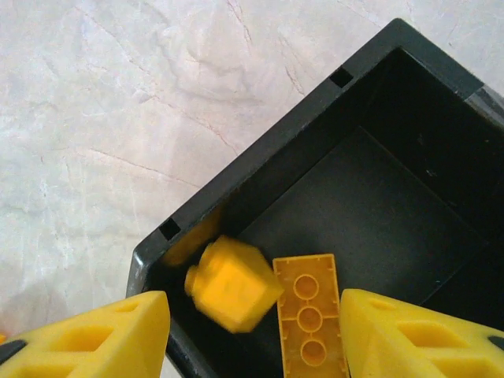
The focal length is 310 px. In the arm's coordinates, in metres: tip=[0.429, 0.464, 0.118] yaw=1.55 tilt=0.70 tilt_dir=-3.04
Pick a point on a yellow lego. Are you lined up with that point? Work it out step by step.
Yellow lego: pixel (233, 287)
Where the gripper would land if lowered vertically: (266, 290)
Error right in the image ≈ -0.016 m
Error up in the image ≈ 0.003 m
Image right, in the arm's axes = (cos(yaw), sin(yaw)) = (cos(1.55), sin(1.55)) = (0.021, 1.000)
Image up, in the arm's axes = (-sin(yaw), cos(yaw)) = (-1.000, 0.021)
Move = error right * image right + error up * image up = -0.016 * (0.021, 1.000) + 0.003 * (-1.000, 0.021) = (-0.003, -0.016) m
New position = tip + move = (0.429, 0.464) + (-0.003, -0.016) = (0.426, 0.448) m
Distance to move = sqrt((-0.003)^2 + (-0.016)^2) = 0.016 m
Lined up (within 0.02 m)? 0.016 < 0.02, so yes
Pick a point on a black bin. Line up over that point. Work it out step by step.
Black bin: pixel (379, 175)
Where the gripper would land if lowered vertically: (266, 290)
Error right in the image ≈ 0.068 m
Error up in the image ≈ 0.064 m
Image right, in the arm's axes = (cos(yaw), sin(yaw)) = (cos(1.55), sin(1.55)) = (0.021, 1.000)
Image up, in the arm's axes = (-sin(yaw), cos(yaw)) = (-1.000, 0.021)
Move = error right * image right + error up * image up = 0.068 * (0.021, 1.000) + 0.064 * (-1.000, 0.021) = (-0.063, 0.069) m
New position = tip + move = (0.429, 0.464) + (-0.063, 0.069) = (0.366, 0.533) m
Distance to move = sqrt((-0.063)^2 + 0.069^2) = 0.093 m
Lined up before the move (within 0.02 m)? 0.093 >= 0.02, so no
